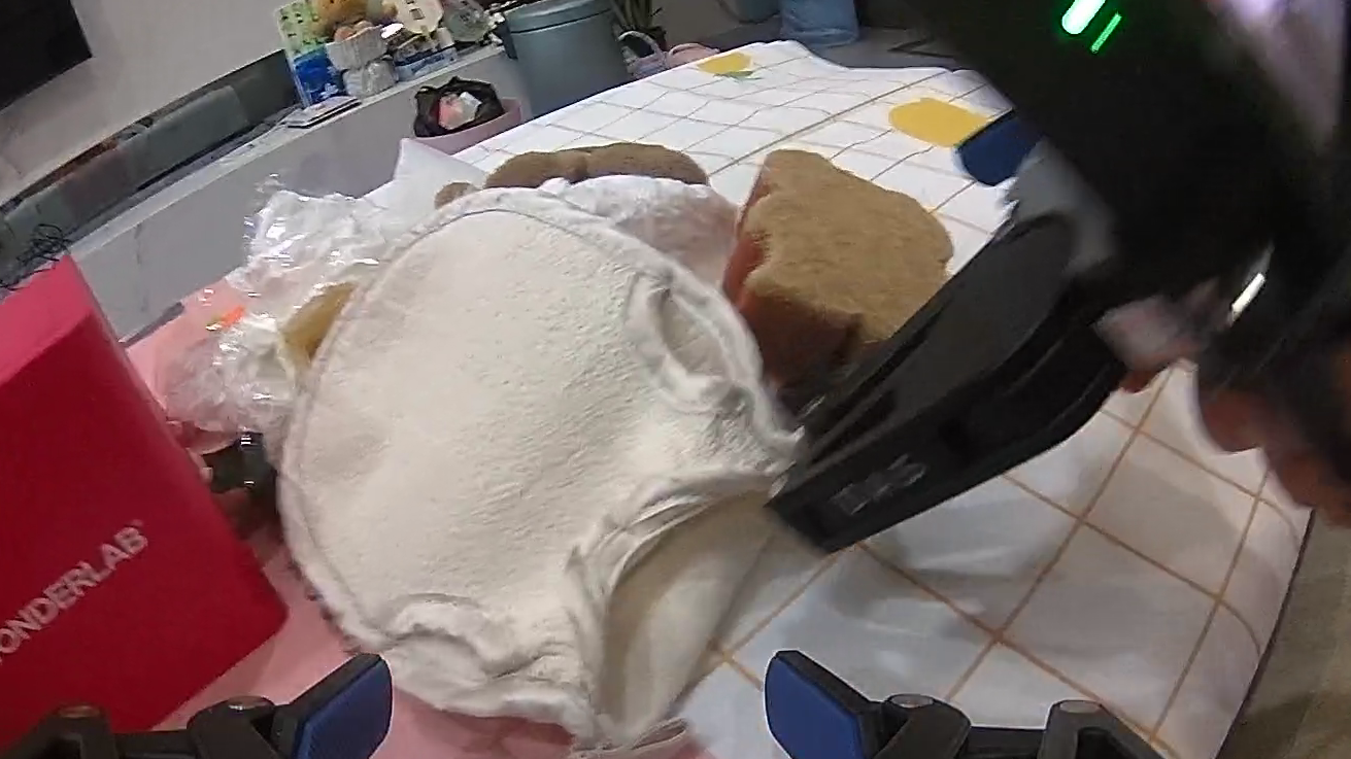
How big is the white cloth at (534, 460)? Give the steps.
Real size ≈ 13.0 cm
Edges: (426, 700), (635, 238)
Size in pixels = √((635 − 426)² + (700 − 238)²) = 507 px
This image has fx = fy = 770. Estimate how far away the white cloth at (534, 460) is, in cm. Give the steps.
Depth = focal length × real size ÷ size in pixels = 770 × 13.0 ÷ 507 = 19.7 cm
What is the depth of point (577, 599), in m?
0.165
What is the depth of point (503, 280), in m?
0.206
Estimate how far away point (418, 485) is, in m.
0.200
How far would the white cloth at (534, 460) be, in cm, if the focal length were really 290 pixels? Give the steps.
Depth = focal length × real size ÷ size in pixels = 290 × 13.0 ÷ 507 = 7.4 cm
